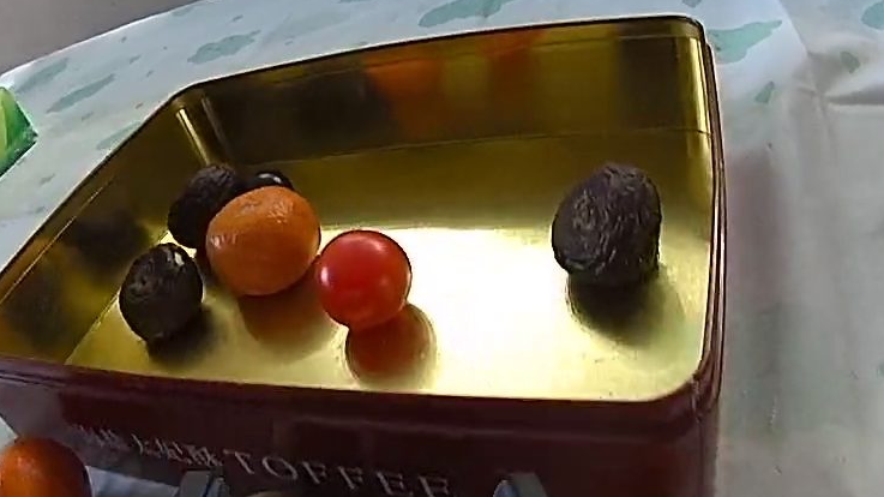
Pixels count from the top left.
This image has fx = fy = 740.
Which sideways nudge to the shiny dark fruit seen at (609, 215) is the risky one with the smooth red tomato seen at (362, 274) nearby, right or left from the camera's view?
Answer: left
If you packed items into a bag while scanning the picture left to right, would the shiny dark fruit seen at (609, 215) go in after the smooth red tomato seen at (362, 274)?
Answer: yes
